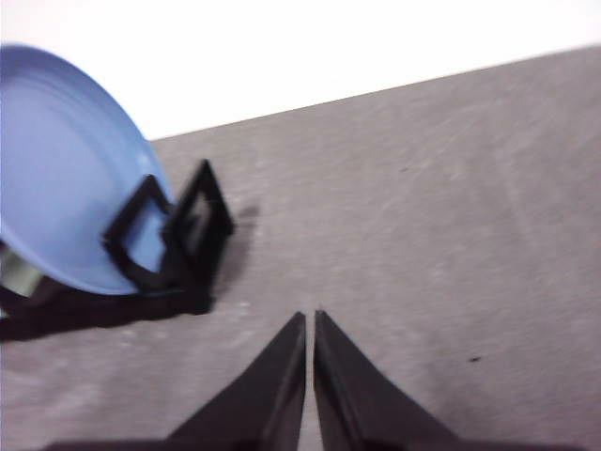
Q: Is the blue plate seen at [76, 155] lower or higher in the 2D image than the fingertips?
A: higher
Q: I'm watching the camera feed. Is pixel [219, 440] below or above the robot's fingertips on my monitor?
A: below
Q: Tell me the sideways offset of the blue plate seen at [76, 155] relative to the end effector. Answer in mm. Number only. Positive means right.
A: -193
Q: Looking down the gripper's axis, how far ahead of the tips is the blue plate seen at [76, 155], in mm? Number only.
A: 247
